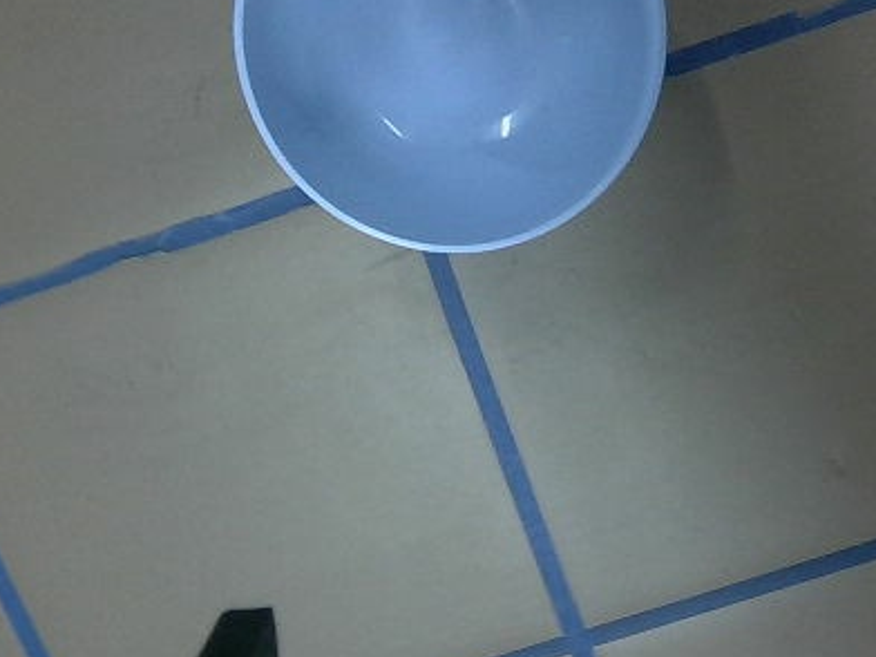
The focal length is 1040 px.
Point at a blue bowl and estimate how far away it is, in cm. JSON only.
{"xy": [448, 16], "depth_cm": 41.9}
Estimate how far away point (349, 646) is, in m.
0.485
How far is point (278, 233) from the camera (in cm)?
44.5
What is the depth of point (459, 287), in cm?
45.2
